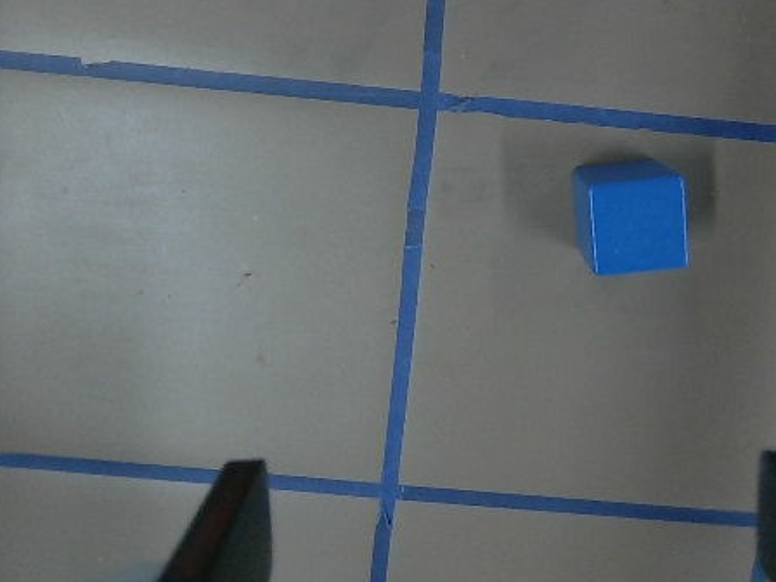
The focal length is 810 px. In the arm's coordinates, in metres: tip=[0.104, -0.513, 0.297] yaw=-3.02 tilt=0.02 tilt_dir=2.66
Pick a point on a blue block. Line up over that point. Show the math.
Blue block: at (631, 213)
Where the gripper would land: (460, 220)
Error right in the picture: about 0.085 m
Error up in the picture: about 0.010 m
Picture right, in the arm's axes = (cos(yaw), sin(yaw)) = (cos(-3.02), sin(-3.02)) = (-0.993, -0.121)
Picture up, in the arm's axes = (-sin(yaw), cos(yaw)) = (0.121, -0.993)
Move = error right * picture right + error up * picture up = 0.085 * (-0.993, -0.121) + 0.010 * (0.121, -0.993) = (-0.083, -0.020) m
New position = tip + move = (0.104, -0.513) + (-0.083, -0.020) = (0.021, -0.533) m
Distance to move = sqrt((-0.083)^2 + (-0.020)^2) = 0.085 m
Lined up before moving (within 0.02 m)? 0.085 >= 0.02, so no
